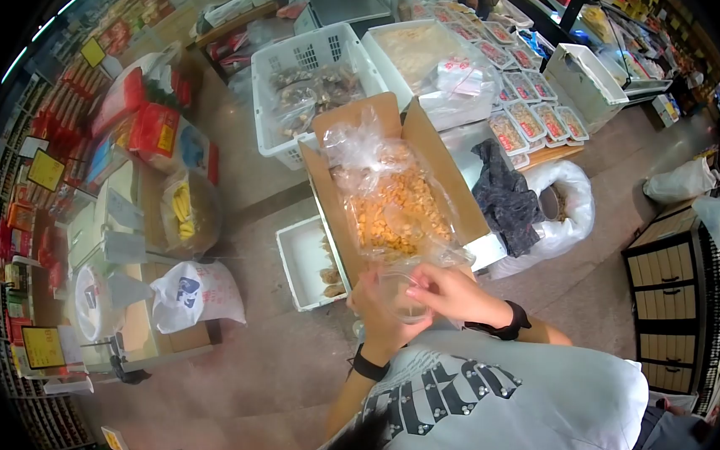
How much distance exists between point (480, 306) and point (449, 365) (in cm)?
8.8

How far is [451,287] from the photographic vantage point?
0.311m

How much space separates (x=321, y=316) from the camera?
1.366 m

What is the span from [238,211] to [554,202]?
168.3 centimetres

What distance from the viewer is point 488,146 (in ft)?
2.188

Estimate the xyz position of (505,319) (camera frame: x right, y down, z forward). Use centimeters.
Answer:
(19.6, 12.7, 29.3)

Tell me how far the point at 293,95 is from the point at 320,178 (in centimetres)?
33.4

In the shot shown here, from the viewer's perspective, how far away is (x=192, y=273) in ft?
3.562

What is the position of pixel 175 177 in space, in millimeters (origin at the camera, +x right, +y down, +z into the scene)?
(-1056, -280, 1191)

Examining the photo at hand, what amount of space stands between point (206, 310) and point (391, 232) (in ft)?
3.454

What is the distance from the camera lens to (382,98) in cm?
50.6

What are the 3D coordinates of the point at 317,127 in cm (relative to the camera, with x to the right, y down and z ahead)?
(-9.2, -21.1, 53.1)

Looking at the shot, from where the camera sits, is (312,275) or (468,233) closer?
(468,233)

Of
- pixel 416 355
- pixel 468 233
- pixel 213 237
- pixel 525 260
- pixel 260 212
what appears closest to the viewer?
pixel 416 355

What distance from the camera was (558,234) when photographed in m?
0.664

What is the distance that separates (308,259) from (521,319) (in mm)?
1190

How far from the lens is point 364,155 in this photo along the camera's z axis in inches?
21.35

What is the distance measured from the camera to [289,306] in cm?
140.1

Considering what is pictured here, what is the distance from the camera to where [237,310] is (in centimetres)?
128.9

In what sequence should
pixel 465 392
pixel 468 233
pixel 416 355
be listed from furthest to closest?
pixel 468 233 → pixel 416 355 → pixel 465 392

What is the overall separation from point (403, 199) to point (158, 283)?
1.188m

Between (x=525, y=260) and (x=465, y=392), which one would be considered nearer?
(x=465, y=392)

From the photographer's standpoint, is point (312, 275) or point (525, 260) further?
point (312, 275)
